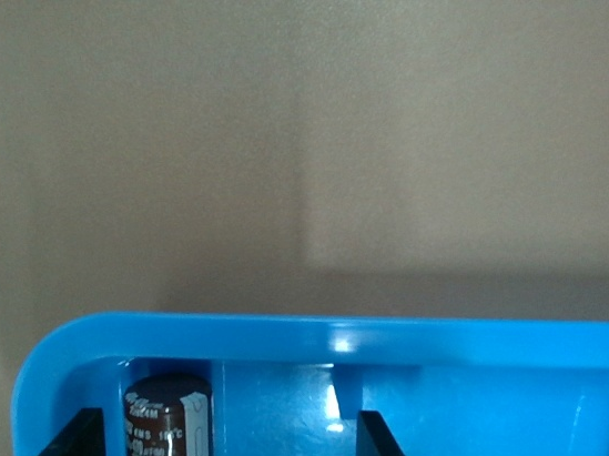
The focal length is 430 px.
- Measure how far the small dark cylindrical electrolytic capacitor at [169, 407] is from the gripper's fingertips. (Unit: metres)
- 0.044 metres
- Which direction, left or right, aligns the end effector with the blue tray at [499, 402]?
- Right
